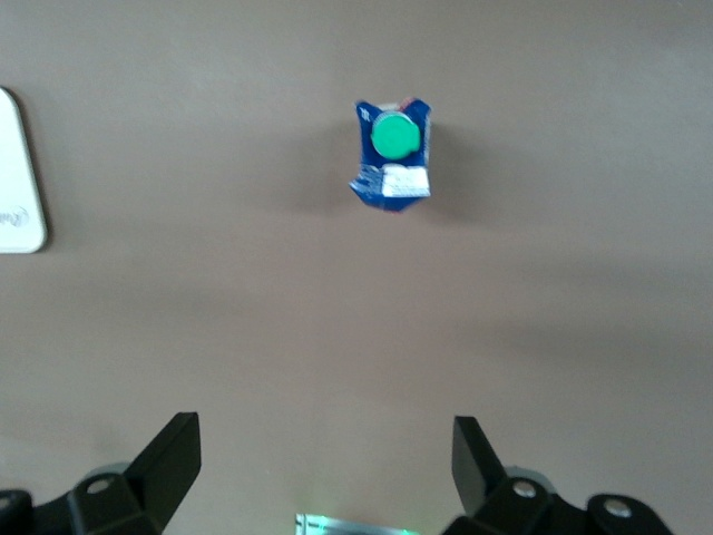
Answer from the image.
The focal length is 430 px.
**Quick one: depth of the spot at pixel [595, 497] in mm? Number only.**
104

**What distance separates the spot at pixel [377, 29] from the camera in mm? Number only.**
479

**The spot at pixel [194, 222] and the green cap located at [394, 136]: which is further from the camera?**
spot at pixel [194, 222]

**Estimate the camera's range to the spot at pixel [457, 385]. (Unit: mm) Number only.**
582

